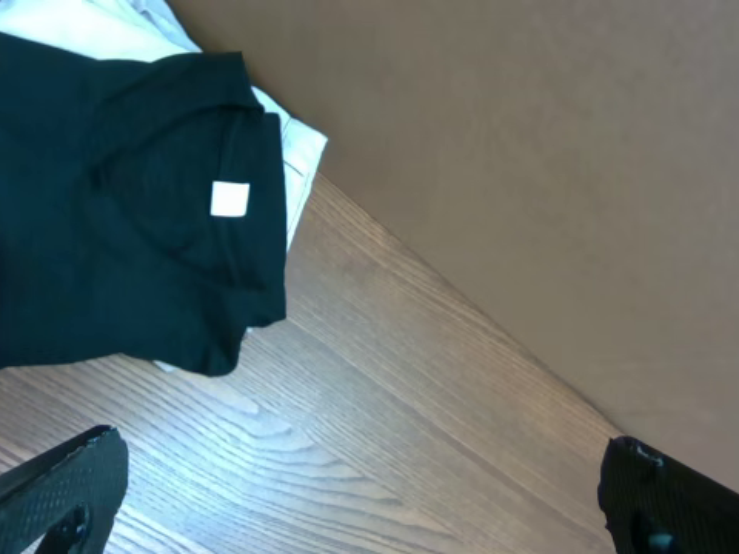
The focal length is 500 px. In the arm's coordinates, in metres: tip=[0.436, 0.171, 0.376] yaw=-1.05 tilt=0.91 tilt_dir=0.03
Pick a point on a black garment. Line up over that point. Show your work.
Black garment: at (140, 277)
Where the gripper would land: (118, 439)
Offset right in the picture ≈ -0.012 m, ignoring height (the point only appears right of the landing spot because of the viewpoint)
Offset up in the picture ≈ 0.112 m
Picture right, in the arm's axes = (cos(yaw), sin(yaw)) = (cos(-1.05), sin(-1.05)) = (0.498, -0.867)
Picture up, in the arm's axes = (-sin(yaw), cos(yaw)) = (0.867, 0.498)
Move = offset right × picture right + offset up × picture up = -0.012 × (0.498, -0.867) + 0.112 × (0.867, 0.498) = (0.091, 0.066) m
Target = tip + move = (0.436, 0.171) + (0.091, 0.066) = (0.527, 0.237) m
Length of the move = √(0.091² + 0.066²) = 0.112 m
Lined up to begin with (within 0.02 m)? 0.112 ≥ 0.02, so no
